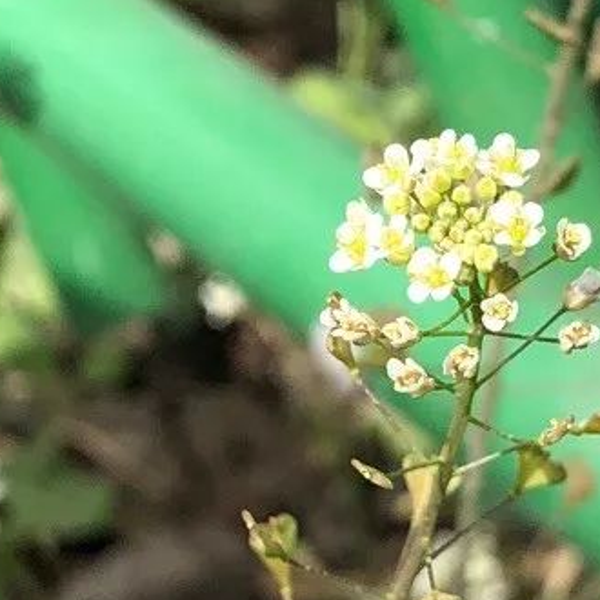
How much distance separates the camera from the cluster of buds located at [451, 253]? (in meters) About 0.165 m
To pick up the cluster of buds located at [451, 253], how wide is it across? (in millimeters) About 18 mm
